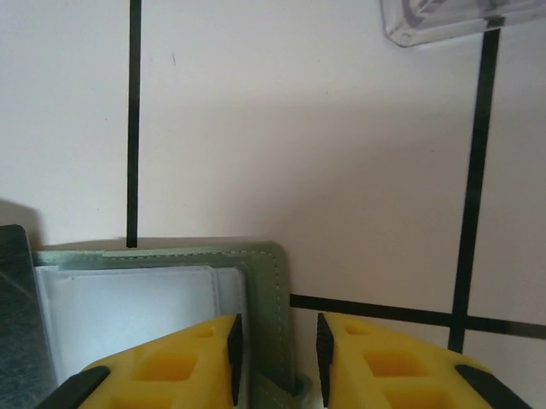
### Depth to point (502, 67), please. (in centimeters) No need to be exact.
8 centimeters

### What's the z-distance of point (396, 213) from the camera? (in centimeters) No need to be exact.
9 centimeters

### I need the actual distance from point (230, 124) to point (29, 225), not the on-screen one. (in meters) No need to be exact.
0.08 meters

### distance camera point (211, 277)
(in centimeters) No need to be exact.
10 centimeters

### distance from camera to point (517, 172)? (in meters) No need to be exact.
0.09 meters

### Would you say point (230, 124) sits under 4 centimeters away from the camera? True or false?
false

